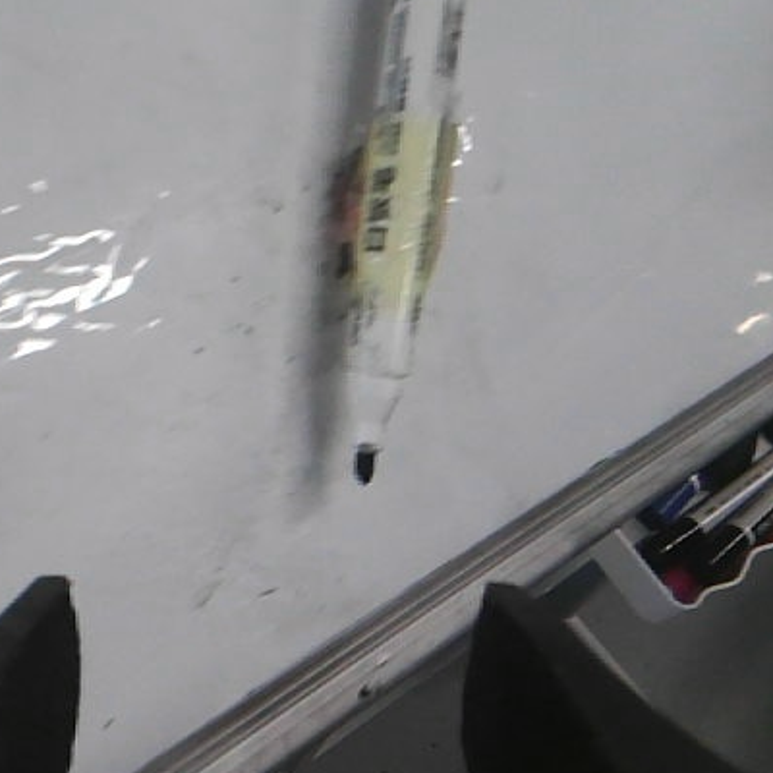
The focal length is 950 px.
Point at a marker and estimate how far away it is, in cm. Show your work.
Location: (410, 140)
Edge pixels: (360, 210), (442, 222)
Size in the image = sqrt((442 - 360)^2 + (222 - 210)^2) = 83 px
Real size ≈ 1.9 cm
Distance = focal length * real size / size in the image = 950 * 1.9 / 83 = 21.7 cm
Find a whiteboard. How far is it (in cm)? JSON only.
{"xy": [101, 130], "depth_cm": 19.7}
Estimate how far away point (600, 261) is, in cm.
28.1
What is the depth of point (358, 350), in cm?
21.9
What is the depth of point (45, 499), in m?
0.20
